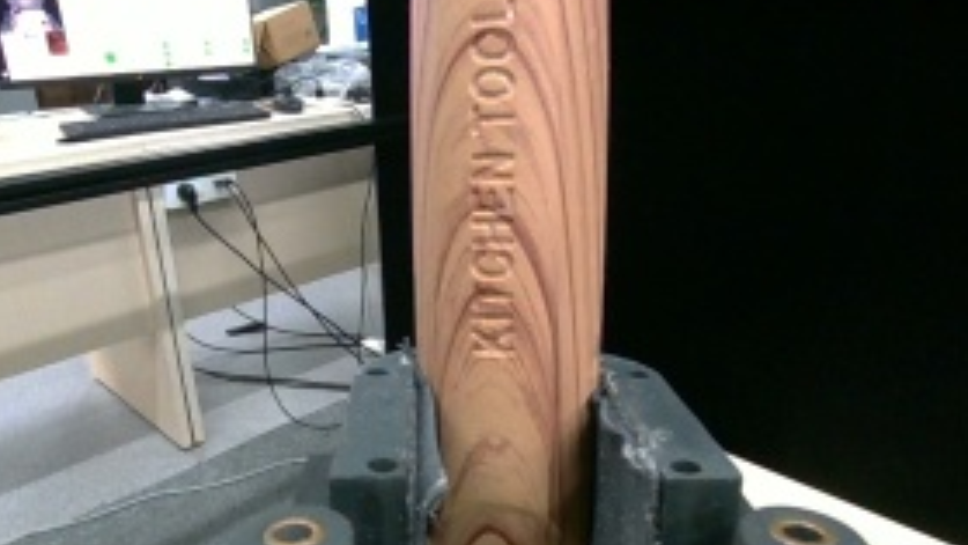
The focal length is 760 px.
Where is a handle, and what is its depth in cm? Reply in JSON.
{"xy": [508, 39], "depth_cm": 8.8}
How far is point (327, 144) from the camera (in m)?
1.328
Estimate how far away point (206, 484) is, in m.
1.799
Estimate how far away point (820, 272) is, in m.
1.065
